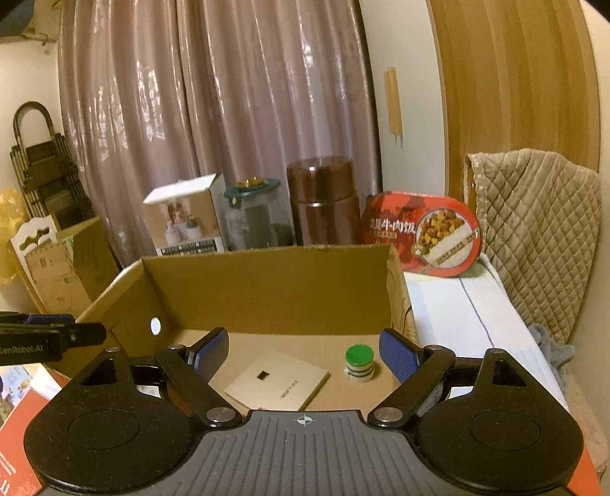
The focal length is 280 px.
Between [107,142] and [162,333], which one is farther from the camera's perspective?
[107,142]

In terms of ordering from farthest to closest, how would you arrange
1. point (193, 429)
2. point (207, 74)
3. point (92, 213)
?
point (92, 213), point (207, 74), point (193, 429)

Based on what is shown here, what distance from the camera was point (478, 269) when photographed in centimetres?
42.8

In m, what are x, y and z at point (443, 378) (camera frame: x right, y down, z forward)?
(0.042, 0.035, 0.072)

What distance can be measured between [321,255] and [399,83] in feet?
2.205

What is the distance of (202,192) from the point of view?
0.438 metres

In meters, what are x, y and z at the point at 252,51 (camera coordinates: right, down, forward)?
(-0.223, -0.934, 1.003)

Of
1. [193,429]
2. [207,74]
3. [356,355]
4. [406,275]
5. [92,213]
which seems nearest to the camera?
[193,429]

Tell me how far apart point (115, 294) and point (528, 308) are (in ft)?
2.620

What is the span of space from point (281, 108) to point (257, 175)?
1.122 ft

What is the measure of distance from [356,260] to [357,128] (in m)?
1.079

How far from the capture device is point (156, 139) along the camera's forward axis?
1.242 m

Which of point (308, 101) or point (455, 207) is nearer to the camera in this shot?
point (455, 207)

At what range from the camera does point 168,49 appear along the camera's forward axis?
1.019 meters

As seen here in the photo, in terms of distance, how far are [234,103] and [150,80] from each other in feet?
1.695

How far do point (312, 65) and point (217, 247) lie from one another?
987 millimetres

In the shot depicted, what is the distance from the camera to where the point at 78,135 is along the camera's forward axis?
4.143 feet

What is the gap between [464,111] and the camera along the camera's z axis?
0.421 meters

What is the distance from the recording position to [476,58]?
0.361 meters

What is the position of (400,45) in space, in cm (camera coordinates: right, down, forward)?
(26.0, -57.4, 56.4)

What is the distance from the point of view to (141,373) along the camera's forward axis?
0.248 ft

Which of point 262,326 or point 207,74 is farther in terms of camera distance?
point 207,74

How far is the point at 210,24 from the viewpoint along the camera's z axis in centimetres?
91.2
